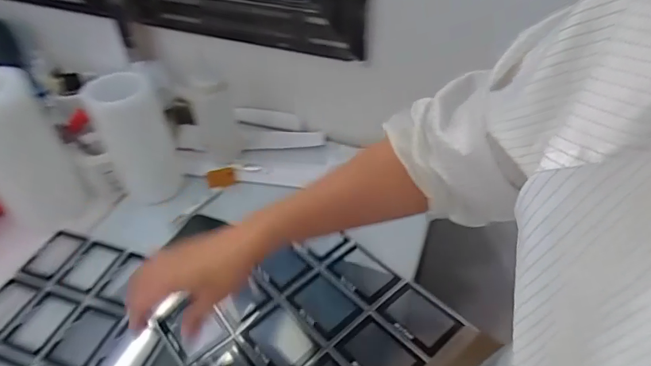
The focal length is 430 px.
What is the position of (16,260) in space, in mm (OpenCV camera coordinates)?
(-471, 118, 661)

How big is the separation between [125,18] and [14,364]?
63.9cm

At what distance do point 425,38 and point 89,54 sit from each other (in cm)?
76.0

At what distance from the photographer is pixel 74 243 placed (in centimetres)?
67.6

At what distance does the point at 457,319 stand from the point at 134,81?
1.772ft

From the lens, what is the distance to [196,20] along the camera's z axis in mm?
790

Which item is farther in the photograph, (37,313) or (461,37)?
(461,37)

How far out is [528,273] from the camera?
21.7 centimetres

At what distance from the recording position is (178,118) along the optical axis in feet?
2.83

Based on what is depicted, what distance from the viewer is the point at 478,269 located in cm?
97.7

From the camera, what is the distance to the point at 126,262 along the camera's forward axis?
0.64 metres

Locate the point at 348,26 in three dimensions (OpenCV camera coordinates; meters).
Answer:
(0.037, -0.250, 0.695)

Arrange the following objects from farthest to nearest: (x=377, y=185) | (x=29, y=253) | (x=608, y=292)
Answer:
(x=29, y=253), (x=377, y=185), (x=608, y=292)

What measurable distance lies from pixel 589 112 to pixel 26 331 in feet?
2.20

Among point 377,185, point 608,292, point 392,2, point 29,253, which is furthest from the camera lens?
point 29,253

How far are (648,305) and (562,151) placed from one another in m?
0.08

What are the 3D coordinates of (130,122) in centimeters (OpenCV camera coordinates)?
(-28.9, -9.0, 64.1)

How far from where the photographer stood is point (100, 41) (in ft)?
3.09

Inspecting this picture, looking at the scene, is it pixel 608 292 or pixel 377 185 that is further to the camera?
pixel 377 185

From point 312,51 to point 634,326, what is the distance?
63.6 centimetres

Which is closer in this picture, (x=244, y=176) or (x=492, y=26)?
(x=492, y=26)

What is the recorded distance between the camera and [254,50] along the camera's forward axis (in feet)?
2.58

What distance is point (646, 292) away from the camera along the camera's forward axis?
196mm
